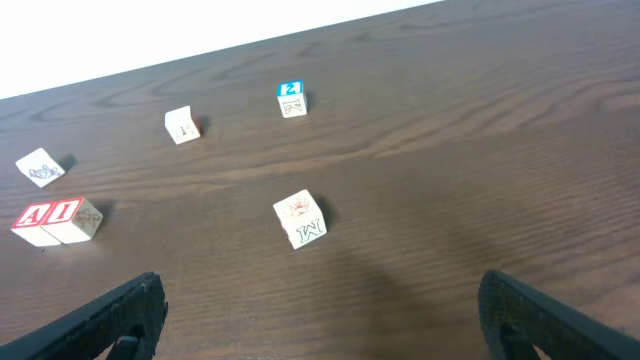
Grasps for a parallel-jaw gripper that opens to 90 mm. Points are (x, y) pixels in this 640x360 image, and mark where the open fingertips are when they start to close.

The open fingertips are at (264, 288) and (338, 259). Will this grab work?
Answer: No

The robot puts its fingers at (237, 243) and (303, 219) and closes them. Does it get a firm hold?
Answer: No

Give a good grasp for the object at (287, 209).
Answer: [[273, 238], [329, 210]]

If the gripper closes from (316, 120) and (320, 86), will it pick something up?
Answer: No

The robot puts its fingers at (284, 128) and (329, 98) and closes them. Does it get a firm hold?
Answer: No

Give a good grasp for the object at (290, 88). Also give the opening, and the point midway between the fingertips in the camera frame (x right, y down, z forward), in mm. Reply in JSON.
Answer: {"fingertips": [[274, 108], [314, 102]], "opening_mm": 50, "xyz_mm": [-27, -88, 391]}

